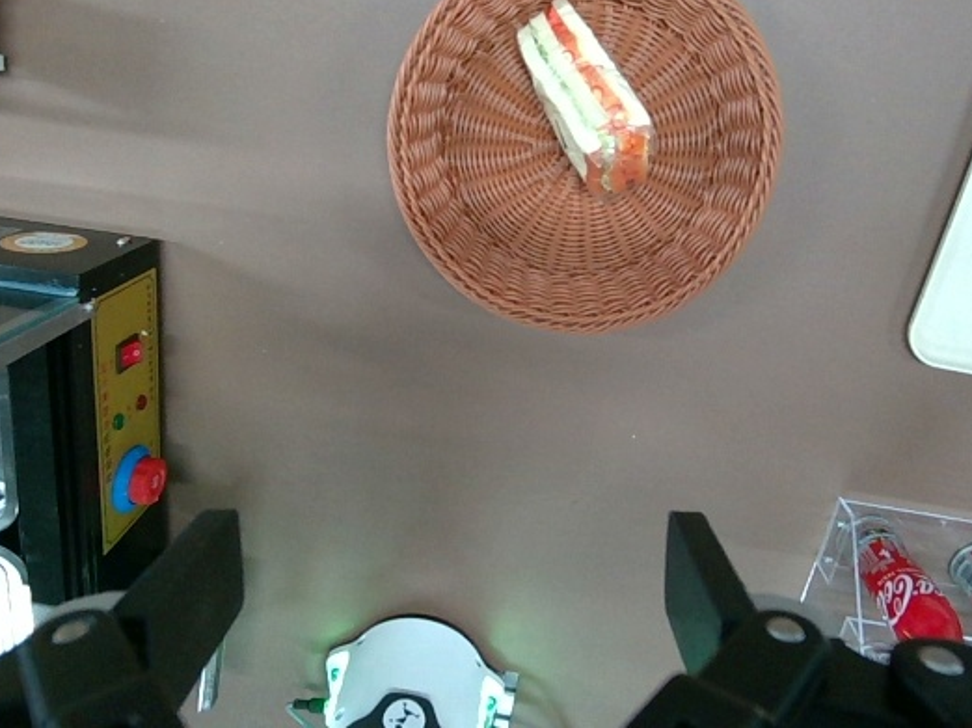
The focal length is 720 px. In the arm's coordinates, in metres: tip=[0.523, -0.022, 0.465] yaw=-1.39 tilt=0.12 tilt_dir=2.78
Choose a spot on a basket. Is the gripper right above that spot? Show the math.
Basket: at (501, 215)
Going straight down, the gripper lands at: (529, 208)
Gap right in the picture ~ -0.022 m
Gap up in the picture ~ -0.006 m
Picture right, in the arm's axes = (cos(yaw), sin(yaw)) = (cos(-1.39), sin(-1.39)) = (0.180, -0.984)
Picture up, in the arm's axes = (-sin(yaw), cos(yaw)) = (0.984, 0.180)
Move = gap right * picture right + gap up * picture up = -0.022 * (0.180, -0.984) + (-0.006) * (0.984, 0.180) = (-0.010, 0.021) m
Goal = tip + move = (0.523, -0.022) + (-0.010, 0.021) = (0.513, -0.001) m
Length of the move = sqrt((-0.010)**2 + 0.021**2) = 0.023 m
Lined up (within 0.02 m)? 0.023 >= 0.02, so no
